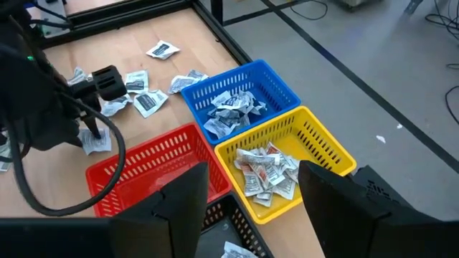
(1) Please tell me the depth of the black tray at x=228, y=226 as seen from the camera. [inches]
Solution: 12
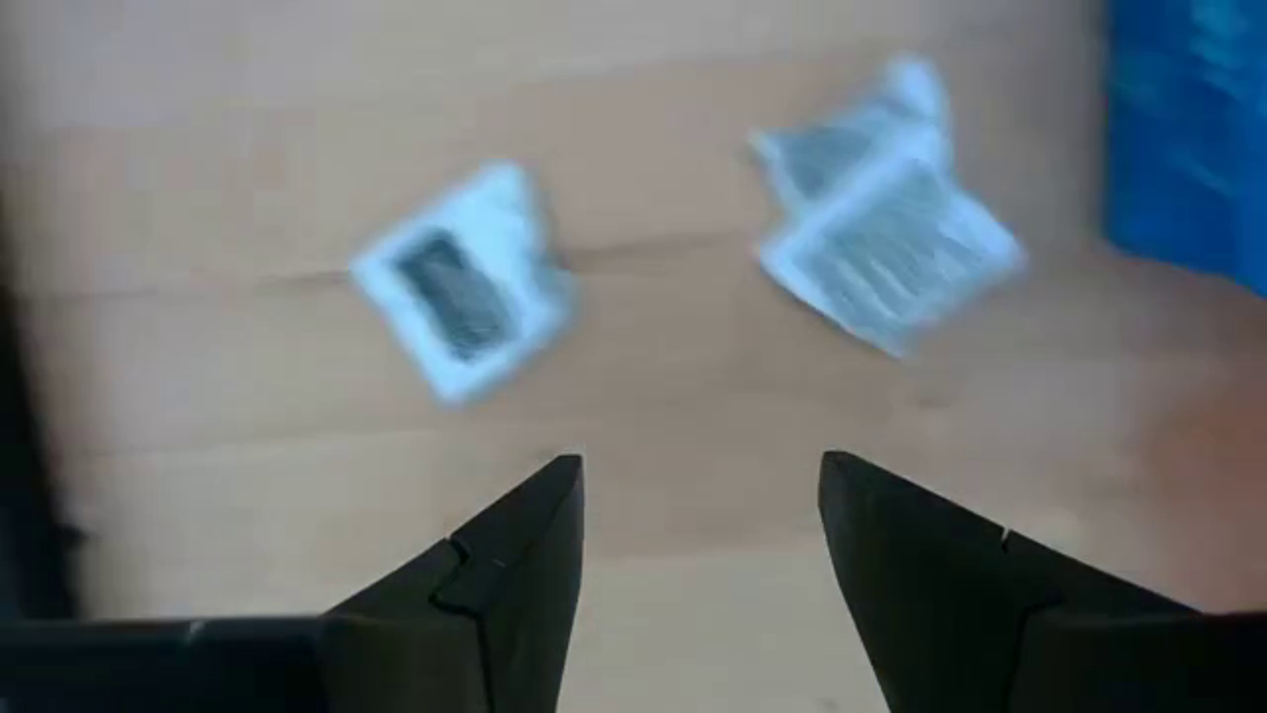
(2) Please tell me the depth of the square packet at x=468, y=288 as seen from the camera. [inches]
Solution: 7
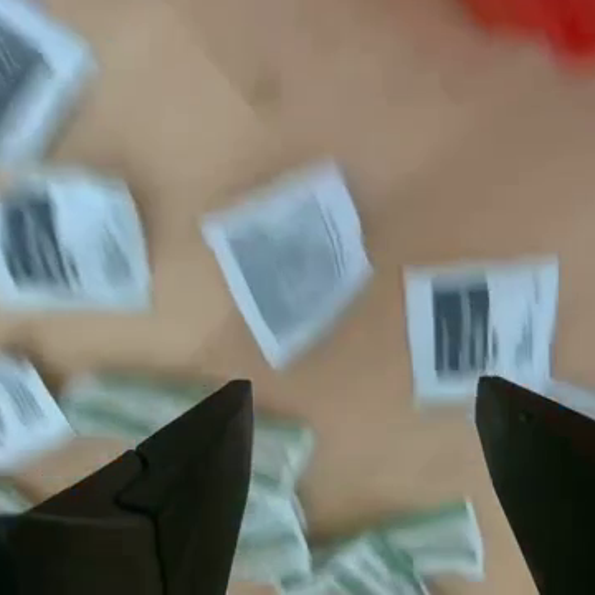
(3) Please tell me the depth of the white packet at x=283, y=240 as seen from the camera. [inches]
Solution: 7
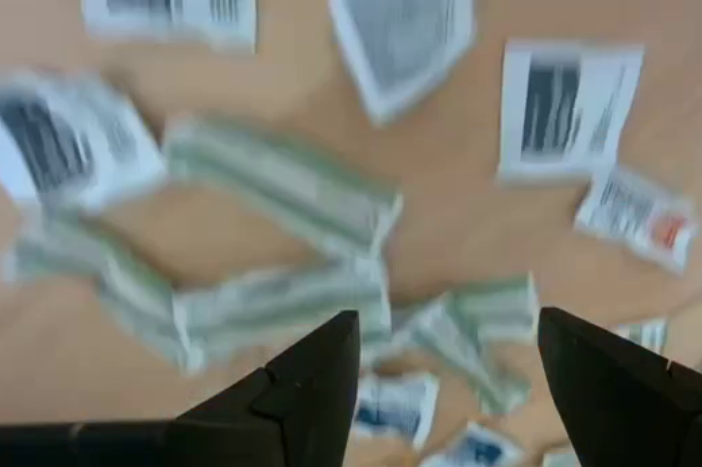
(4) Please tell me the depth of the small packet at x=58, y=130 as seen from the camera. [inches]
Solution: 6
